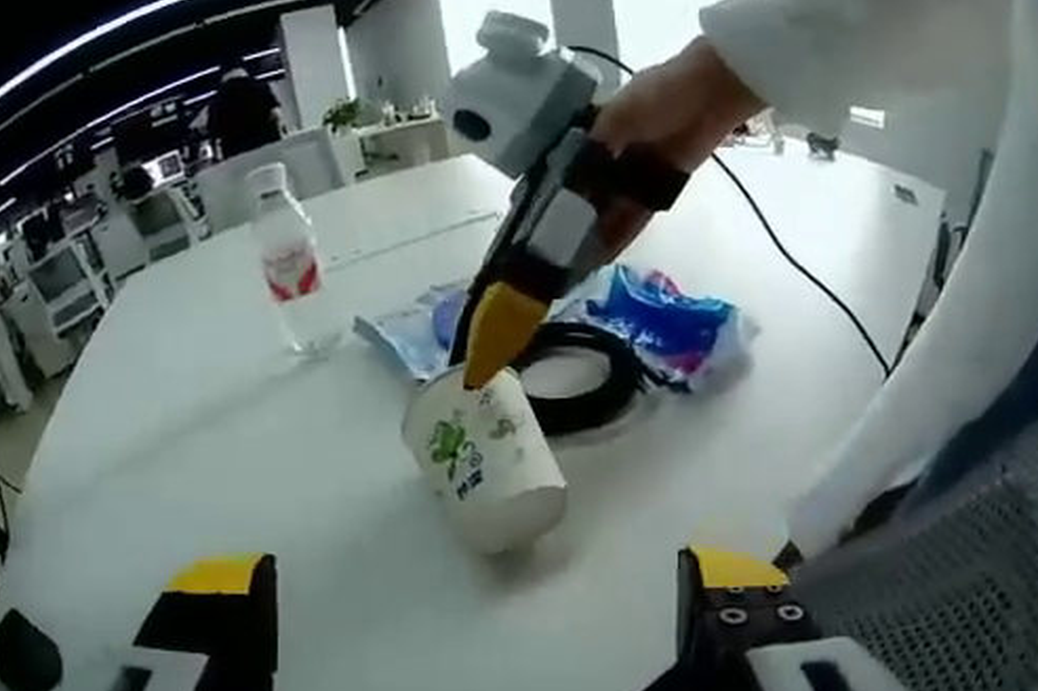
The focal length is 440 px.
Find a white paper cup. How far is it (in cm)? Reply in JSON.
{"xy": [478, 449], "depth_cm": 19.9}
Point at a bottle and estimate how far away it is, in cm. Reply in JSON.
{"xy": [287, 245], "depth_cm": 32.9}
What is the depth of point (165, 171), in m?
2.563
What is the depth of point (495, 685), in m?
0.154
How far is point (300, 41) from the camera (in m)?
4.265
